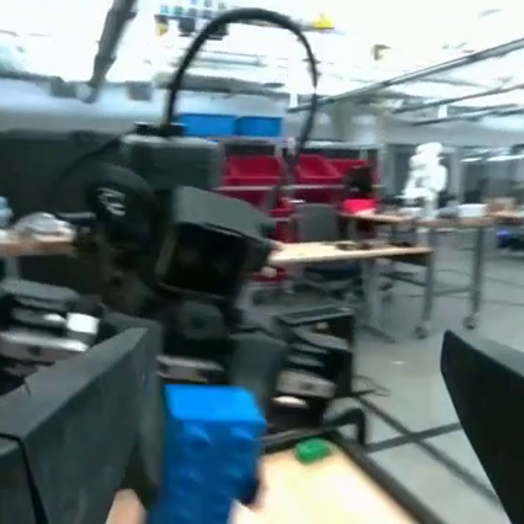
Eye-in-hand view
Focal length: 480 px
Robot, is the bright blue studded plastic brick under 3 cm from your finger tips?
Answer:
No.
